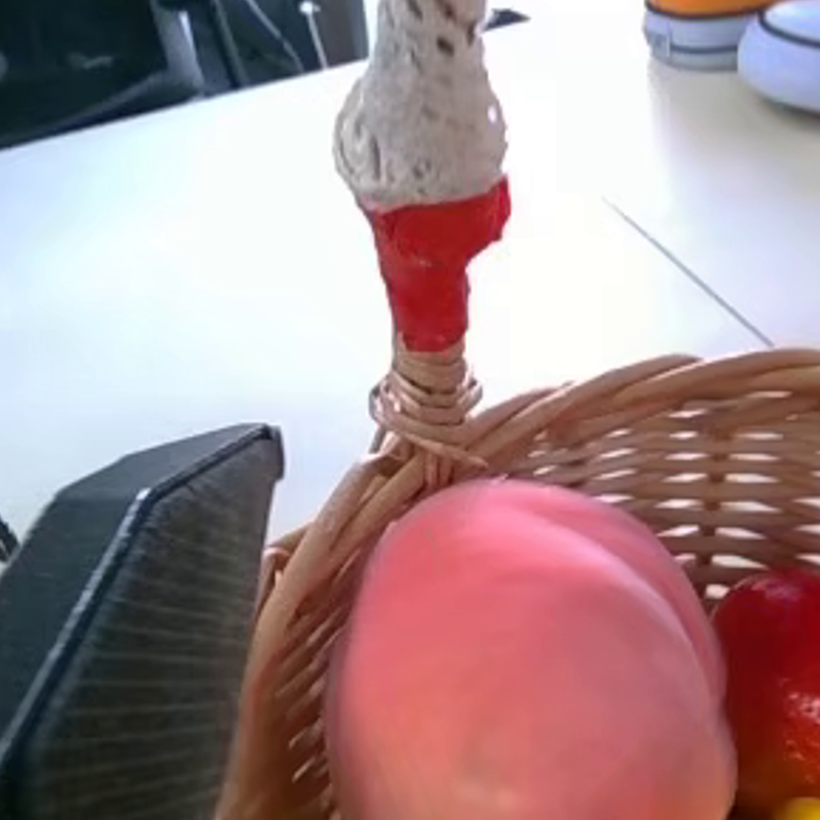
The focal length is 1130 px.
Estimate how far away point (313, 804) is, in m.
0.188
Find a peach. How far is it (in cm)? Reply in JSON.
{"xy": [526, 707], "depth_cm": 16.5}
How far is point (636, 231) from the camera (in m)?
0.483
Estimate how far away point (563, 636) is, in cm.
17.1
